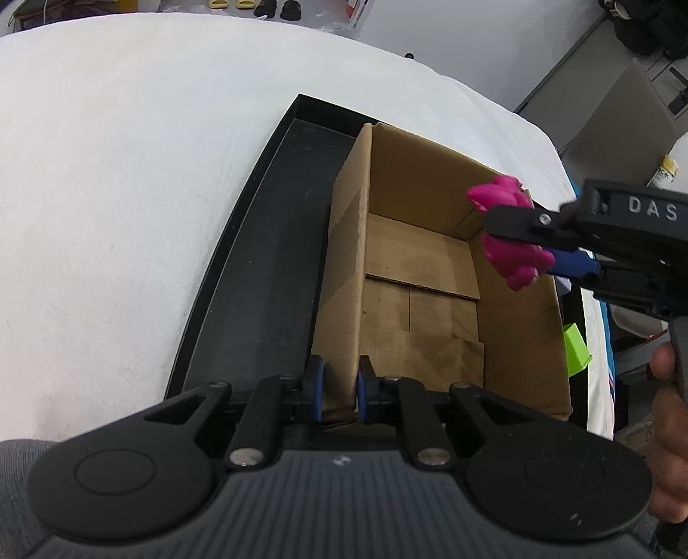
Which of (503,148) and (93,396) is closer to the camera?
(93,396)

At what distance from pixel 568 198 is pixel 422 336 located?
0.419 m

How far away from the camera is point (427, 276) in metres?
0.248

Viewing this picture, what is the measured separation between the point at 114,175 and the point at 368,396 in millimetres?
264

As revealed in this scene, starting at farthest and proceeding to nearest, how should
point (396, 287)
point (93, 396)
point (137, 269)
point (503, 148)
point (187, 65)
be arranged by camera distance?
point (503, 148)
point (187, 65)
point (396, 287)
point (137, 269)
point (93, 396)

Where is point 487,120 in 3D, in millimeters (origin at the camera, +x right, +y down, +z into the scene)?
(242, -274, 434)

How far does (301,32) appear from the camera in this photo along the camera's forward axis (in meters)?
0.386

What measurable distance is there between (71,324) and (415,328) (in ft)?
0.814

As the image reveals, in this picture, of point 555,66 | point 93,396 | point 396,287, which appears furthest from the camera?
point 555,66

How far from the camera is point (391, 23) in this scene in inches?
38.40

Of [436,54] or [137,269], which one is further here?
[436,54]

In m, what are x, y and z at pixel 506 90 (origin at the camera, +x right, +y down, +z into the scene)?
(0.788, -0.935, 1.153)

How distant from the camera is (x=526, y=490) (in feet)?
0.142

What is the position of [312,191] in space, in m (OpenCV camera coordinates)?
(-0.023, -0.082, 0.265)

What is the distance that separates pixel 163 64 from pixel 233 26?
15.6 cm

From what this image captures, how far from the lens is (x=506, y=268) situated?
14.1cm

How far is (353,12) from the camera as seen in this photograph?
44.74 inches

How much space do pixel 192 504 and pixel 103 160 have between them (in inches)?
11.50

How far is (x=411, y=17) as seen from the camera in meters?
0.929

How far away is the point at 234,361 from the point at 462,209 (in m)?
0.208

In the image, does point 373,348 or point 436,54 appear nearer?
point 373,348

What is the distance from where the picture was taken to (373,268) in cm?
23.7

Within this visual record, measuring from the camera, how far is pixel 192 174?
9.23 inches
